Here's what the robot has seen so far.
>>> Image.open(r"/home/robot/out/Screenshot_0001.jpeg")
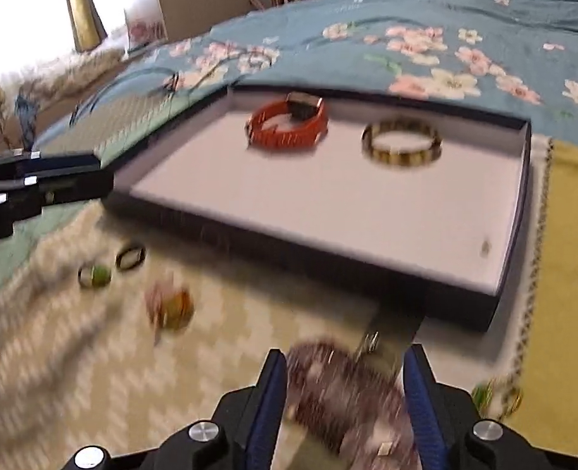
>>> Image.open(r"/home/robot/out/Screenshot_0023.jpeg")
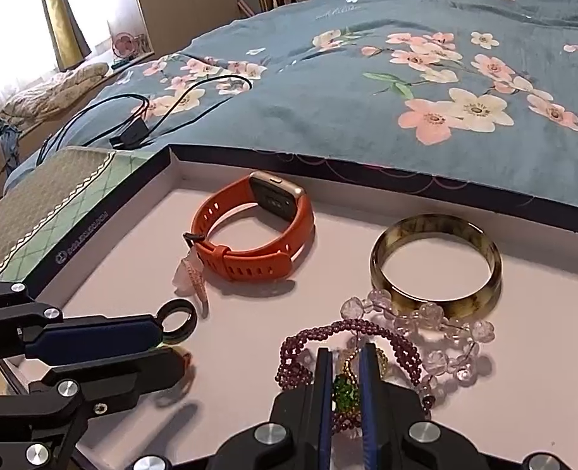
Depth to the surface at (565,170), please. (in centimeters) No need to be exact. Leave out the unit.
31
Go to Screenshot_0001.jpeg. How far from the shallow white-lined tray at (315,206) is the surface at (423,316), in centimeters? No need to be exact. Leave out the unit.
11
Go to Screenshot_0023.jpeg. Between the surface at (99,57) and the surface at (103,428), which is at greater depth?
surface at (99,57)
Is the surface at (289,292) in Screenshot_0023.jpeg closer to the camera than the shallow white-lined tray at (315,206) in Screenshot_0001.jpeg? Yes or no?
Yes
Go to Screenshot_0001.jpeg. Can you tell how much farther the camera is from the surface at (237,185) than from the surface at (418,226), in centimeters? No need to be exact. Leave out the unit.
6
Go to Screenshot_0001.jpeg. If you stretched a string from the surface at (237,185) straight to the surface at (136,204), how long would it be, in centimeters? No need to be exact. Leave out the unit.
8
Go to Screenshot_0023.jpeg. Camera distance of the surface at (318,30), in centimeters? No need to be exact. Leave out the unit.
84
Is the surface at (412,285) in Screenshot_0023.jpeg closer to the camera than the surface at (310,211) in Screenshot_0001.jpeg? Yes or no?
Yes
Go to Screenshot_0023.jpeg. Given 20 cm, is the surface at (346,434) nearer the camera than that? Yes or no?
Yes
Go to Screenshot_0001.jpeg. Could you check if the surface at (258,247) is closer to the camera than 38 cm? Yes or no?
Yes
